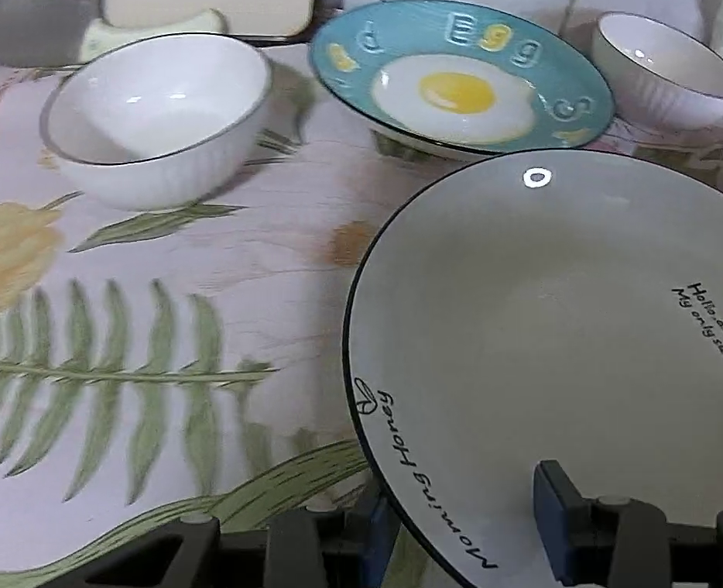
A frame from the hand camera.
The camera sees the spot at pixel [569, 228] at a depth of 210 millimeters.
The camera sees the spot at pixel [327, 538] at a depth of 98 millimeters.
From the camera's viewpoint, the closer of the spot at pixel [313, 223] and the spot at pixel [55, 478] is the spot at pixel [55, 478].
